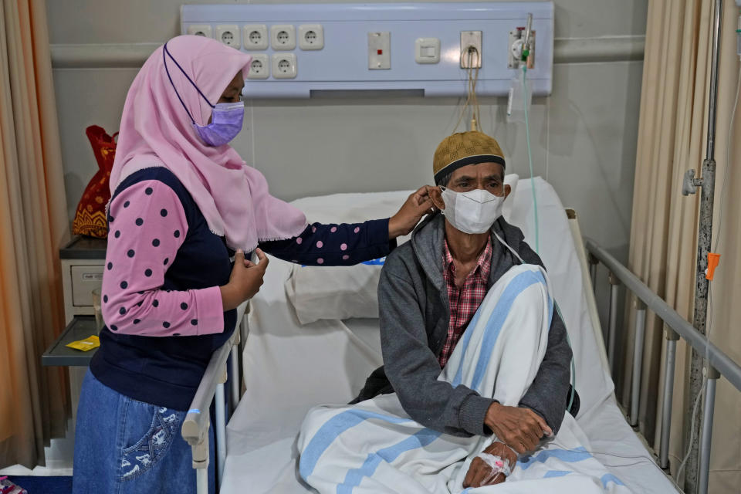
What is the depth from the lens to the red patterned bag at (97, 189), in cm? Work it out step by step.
Edges: (101, 127), (88, 237)
Actual span across the line of sight ≈ 38.2 cm
Span in pixels = √((101 − 88)² + (237 − 127)²) = 111 px
Focal length ≈ 770 px
Depth = focal length × actual span ÷ span in pixels = 770 × 38.2 ÷ 111 = 265.0 cm
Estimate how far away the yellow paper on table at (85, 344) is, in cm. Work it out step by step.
Edges: (66, 346), (98, 336)
Actual span across the line of sight ≈ 10.0 cm
Span in pixels = √((98 − 66)² + (346 − 336)²) = 34 px
Depth = focal length × actual span ÷ span in pixels = 770 × 10.0 ÷ 34 = 226.5 cm
